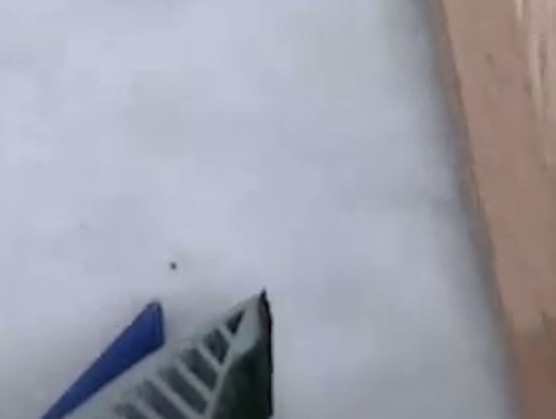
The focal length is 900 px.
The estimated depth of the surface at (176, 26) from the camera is 4.8 inches.
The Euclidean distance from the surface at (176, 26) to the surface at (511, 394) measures 2.7 inches.
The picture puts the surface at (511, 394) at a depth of 5.0 inches.
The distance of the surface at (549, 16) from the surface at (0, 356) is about 3.5 inches.
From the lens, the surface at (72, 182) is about 5.0 inches away.
